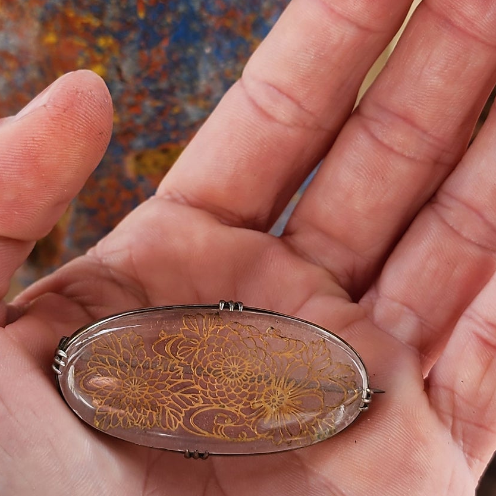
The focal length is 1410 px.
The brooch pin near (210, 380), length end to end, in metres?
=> 0.055 m
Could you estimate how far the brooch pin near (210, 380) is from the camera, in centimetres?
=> 24.6 cm
